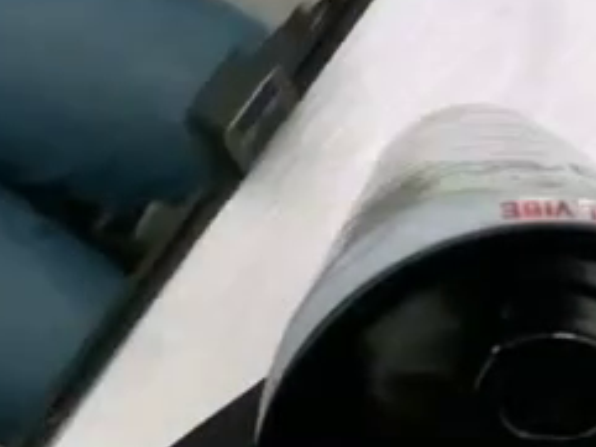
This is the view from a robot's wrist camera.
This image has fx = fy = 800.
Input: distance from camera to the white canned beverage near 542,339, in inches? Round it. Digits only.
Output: 3
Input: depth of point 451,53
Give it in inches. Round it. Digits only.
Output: 18
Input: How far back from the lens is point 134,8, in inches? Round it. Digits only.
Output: 22
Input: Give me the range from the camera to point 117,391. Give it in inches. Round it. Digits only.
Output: 17
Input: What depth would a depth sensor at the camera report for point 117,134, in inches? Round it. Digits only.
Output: 22
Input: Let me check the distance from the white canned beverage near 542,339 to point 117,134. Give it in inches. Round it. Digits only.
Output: 20
